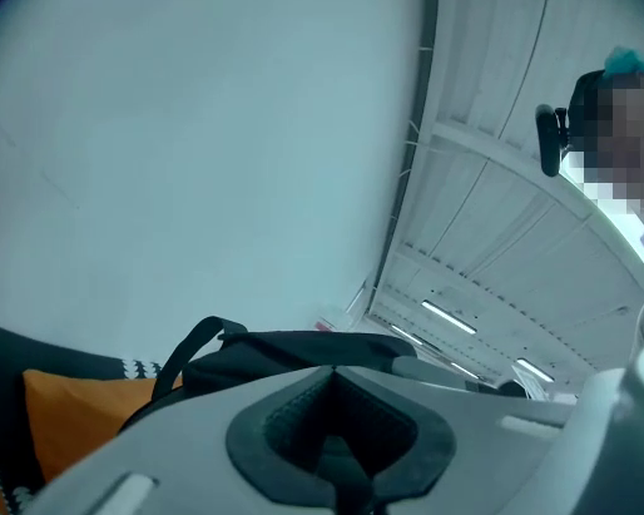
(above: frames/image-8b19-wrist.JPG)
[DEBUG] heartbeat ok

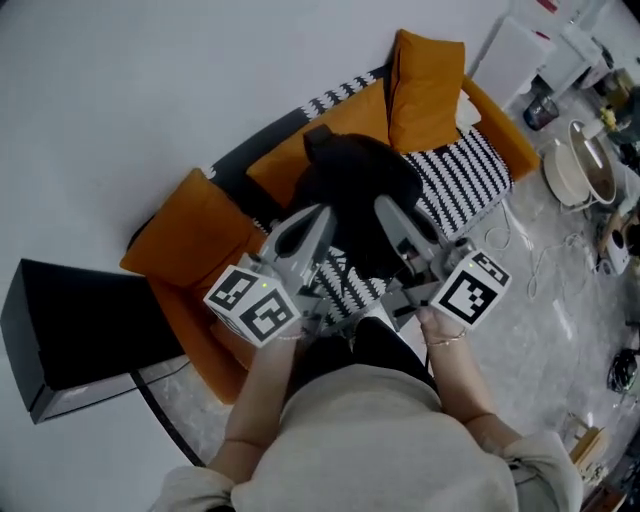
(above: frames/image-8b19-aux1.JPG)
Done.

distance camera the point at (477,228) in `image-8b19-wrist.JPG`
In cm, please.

It's about 176.8 cm away.

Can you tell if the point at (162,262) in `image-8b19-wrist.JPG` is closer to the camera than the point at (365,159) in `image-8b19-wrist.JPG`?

Yes

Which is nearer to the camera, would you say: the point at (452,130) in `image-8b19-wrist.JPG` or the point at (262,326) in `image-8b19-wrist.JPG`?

The point at (262,326) in `image-8b19-wrist.JPG` is closer.

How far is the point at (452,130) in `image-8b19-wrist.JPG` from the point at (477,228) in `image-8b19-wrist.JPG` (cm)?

About 118.9 cm apart.

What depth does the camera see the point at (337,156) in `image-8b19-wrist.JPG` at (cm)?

83.0 cm from the camera.

